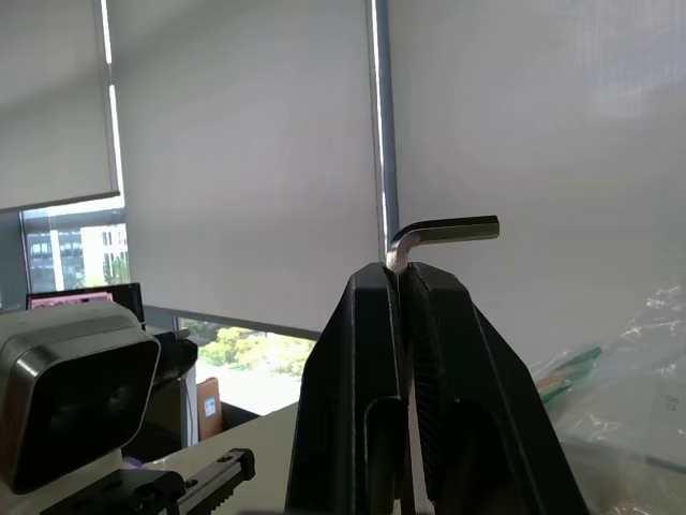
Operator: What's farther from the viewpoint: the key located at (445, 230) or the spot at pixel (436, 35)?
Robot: The spot at pixel (436, 35) is further away.
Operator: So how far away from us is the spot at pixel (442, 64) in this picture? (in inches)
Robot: Its depth is about 28.2 inches.
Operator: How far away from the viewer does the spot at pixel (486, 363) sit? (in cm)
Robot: About 6.5 centimetres from the camera.
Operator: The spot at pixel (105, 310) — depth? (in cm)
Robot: It's roughly 14.3 centimetres from the lens.
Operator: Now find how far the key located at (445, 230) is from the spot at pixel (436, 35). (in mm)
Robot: Just about 731 millimetres.
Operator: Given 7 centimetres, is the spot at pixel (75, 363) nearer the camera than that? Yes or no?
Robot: no
